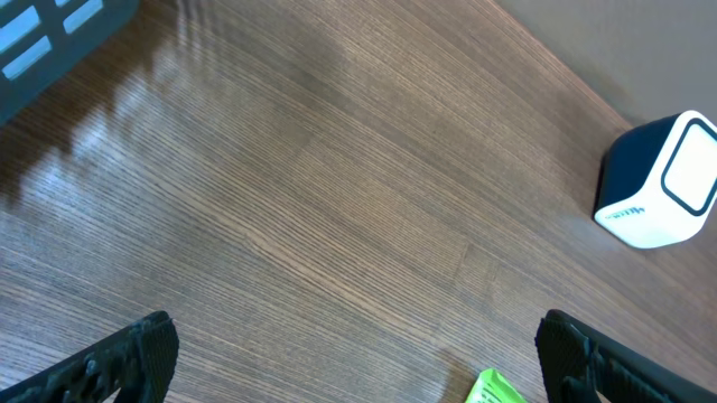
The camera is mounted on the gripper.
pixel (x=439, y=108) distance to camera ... 13.6 in
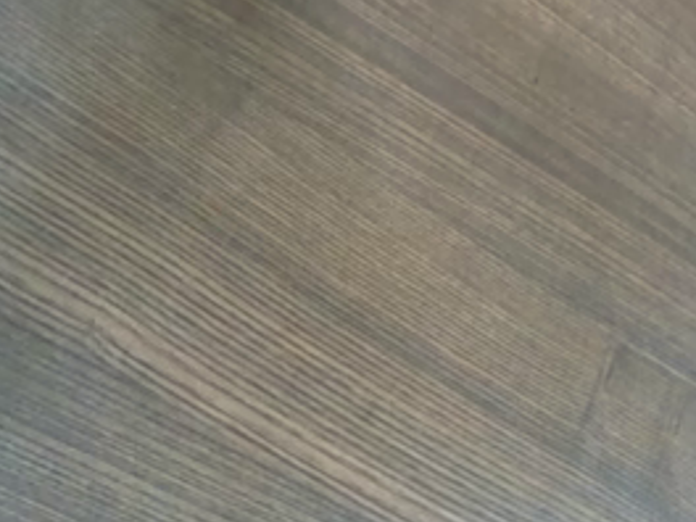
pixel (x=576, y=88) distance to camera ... 13.4 in
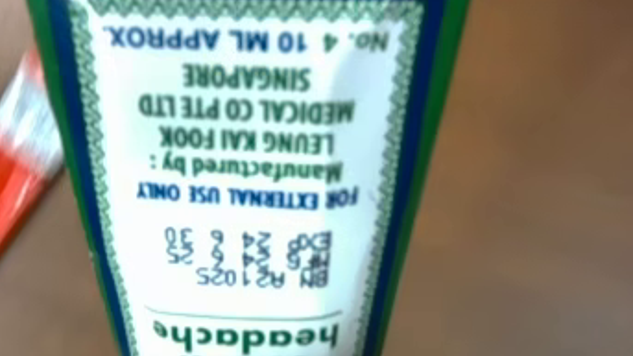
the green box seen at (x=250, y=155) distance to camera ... 1.8 in
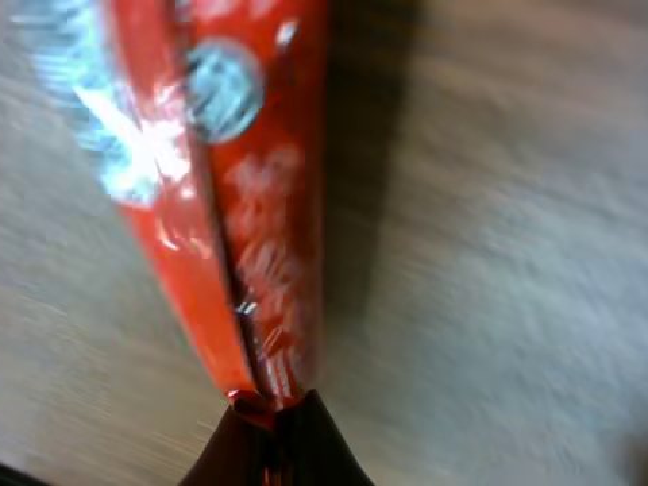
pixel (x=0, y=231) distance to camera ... 3.5 in
